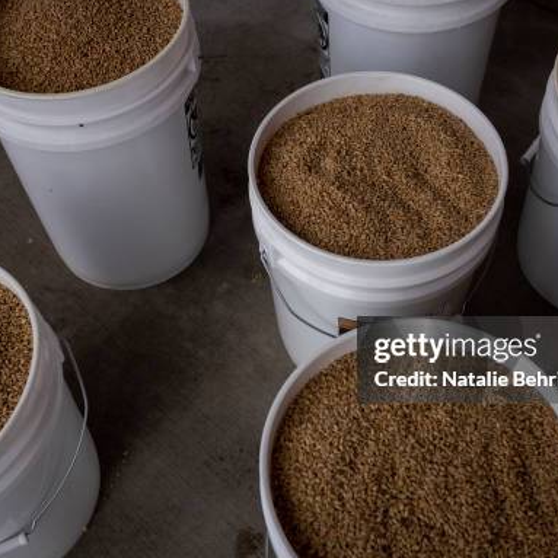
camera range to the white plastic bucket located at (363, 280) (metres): 1.18
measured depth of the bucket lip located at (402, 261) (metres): 1.16
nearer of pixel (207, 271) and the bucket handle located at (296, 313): bucket handle located at (296, 313)
